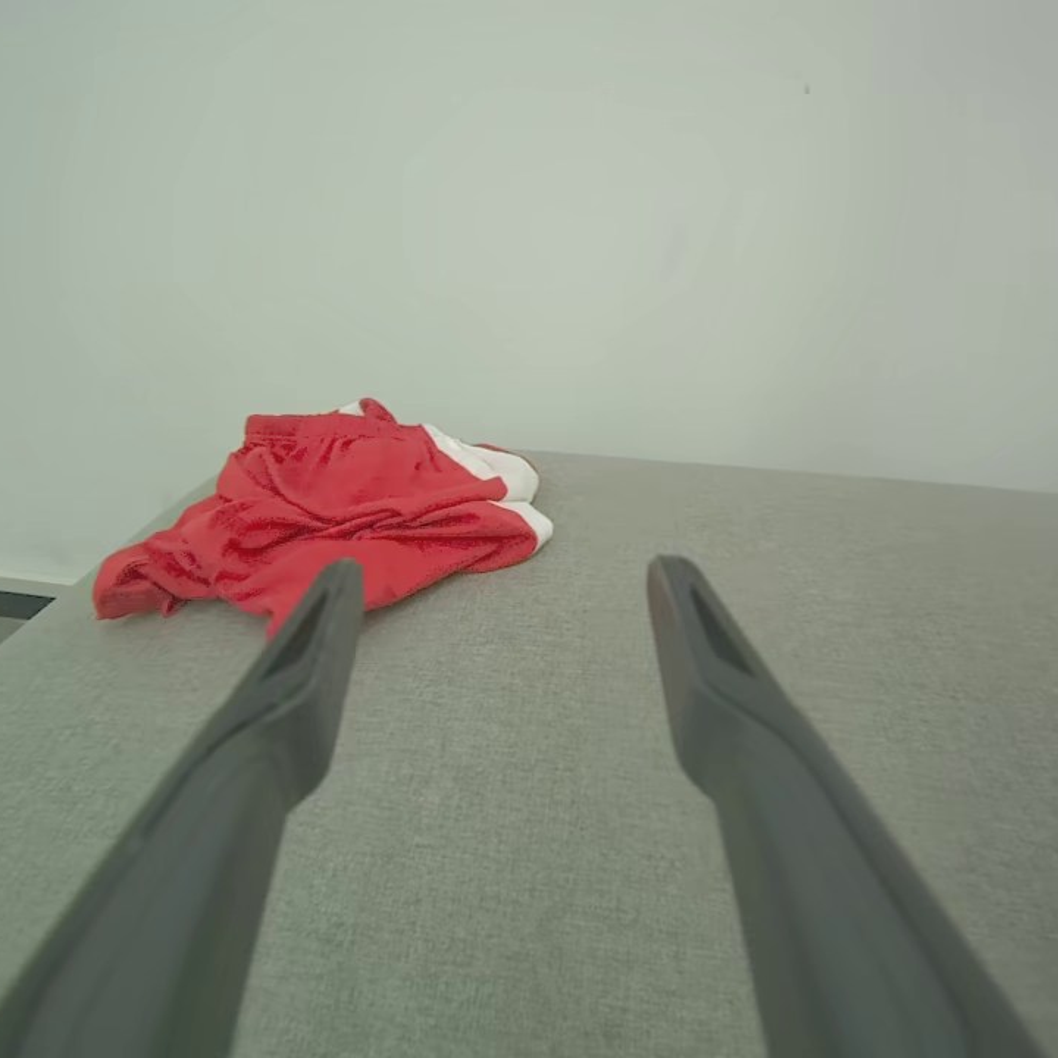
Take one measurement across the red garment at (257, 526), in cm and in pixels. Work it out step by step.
Real span: about 23.1 cm
Edge pixels: (103, 566), (521, 458)
Span in the image = sqrt((521 - 103)^2 + (566 - 458)^2) = 432 px
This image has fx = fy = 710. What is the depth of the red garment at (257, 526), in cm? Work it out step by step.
Distance = focal length * real span / span in the image = 710 * 23.1 / 432 = 38.0 cm
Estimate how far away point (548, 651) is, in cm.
30.1
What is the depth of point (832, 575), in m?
0.350
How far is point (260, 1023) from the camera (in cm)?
18.8
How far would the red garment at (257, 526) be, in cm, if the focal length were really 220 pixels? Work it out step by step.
Distance = focal length * real span / span in the image = 220 * 23.1 / 432 = 11.8 cm
